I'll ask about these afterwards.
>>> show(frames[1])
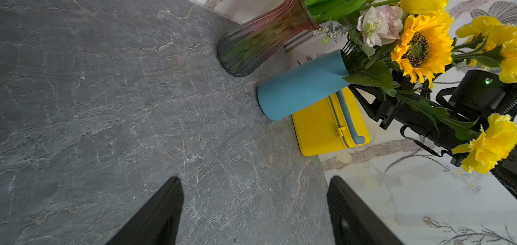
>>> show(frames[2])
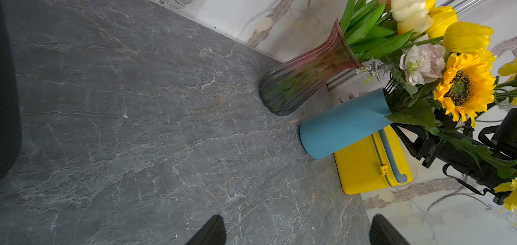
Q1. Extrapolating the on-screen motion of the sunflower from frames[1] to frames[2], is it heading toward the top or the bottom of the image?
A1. the bottom

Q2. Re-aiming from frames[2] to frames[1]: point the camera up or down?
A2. down

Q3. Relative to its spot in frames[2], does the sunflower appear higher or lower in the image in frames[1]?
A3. higher

